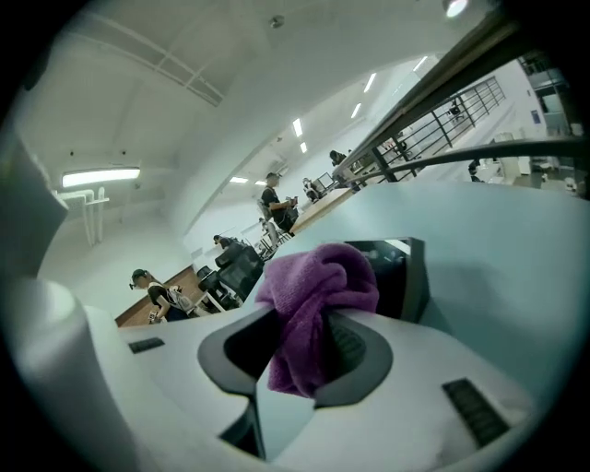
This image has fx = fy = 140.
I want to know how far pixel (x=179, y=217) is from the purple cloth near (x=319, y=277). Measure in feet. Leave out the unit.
13.2
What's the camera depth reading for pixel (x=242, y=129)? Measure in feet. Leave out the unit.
6.8
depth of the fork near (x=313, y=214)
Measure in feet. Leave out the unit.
Not found
